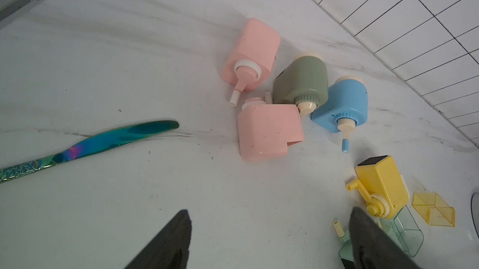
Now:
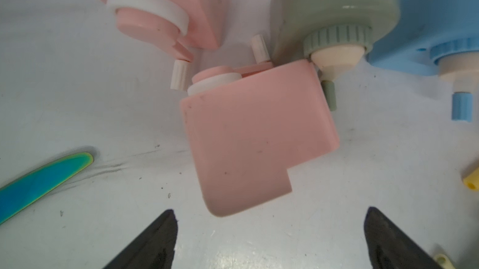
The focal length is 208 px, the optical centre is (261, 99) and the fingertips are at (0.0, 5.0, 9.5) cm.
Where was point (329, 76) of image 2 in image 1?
[301, 114]
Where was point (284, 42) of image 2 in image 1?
[288, 96]
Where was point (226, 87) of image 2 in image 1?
[268, 105]
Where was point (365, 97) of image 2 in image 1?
[308, 135]
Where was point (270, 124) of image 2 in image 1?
[282, 123]
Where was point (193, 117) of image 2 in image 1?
[255, 112]
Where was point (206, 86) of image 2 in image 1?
[257, 103]
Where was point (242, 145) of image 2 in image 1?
[272, 128]
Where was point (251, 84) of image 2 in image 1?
[277, 106]
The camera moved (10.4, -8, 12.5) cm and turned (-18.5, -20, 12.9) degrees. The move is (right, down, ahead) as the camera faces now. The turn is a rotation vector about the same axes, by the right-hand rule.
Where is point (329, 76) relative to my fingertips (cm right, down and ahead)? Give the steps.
In image 1: (301, 114)
Lens distortion: small
Without the rotation = (301, 114) rotated by (18.5, 20, -12.9) degrees = (383, 22)
Parallax in x = 383 − 329 = 54 px
Pixels from centre = 383 − 261 = 122 px
Depth = (focal length × move right − pixels from centre × move ahead) ÷ parallax = (208 × 10.4 − 122 × 12.5) ÷ 54 = (2163.2 − 1525) ÷ 54 = 638.2 ÷ 54 = 11.8 cm
Right of the camera = (x − centre x) × depth ÷ focal length = (329 − 261) × 11.8 ÷ 208 = 3.9 cm
Down from the camera = (y − centre y) × depth ÷ focal length = (76 − 99) × 11.8 ÷ 208 = -1.3 cm
From the fingertips = (right, down, depth) − fingertips = (3.9, -1.3, 11.8) − (0.0, 5.0, 9.5) = (3.9, -6.3, 2.3) cm
If I closed now, would that point be between the fingertips? no
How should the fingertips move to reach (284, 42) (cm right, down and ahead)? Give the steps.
In image 1: (288, 96)
Lens distortion: small
Without the rotation = (288, 96) rotated by (18.5, 20, -12.9) degrees = (363, 4)
Parallax in x = 363 − 284 = 79 px
Pixels from centre = 363 − 261 = 102 px
Depth = (focal length × move right − pixels from centre × move ahead) ÷ parallax = (208 × 10.4 − 102 × 12.5) ÷ 79 = (2163.2 − 1275) ÷ 79 = 888.2 ÷ 79 = 11.2 cm
Right of the camera = (x − centre x) × depth ÷ focal length = (284 − 261) × 11.2 ÷ 208 = 1.2 cm
Down from the camera = (y − centre y) × depth ÷ focal length = (42 − 99) × 11.2 ÷ 208 = -3.1 cm
From the fingertips = (right, down, depth) − fingertips = (1.2, -3.1, 11.2) − (0.0, 5.0, 9.5) = (1.2, -8.1, 1.7) cm
If I closed now, would that point be between the fingertips? no
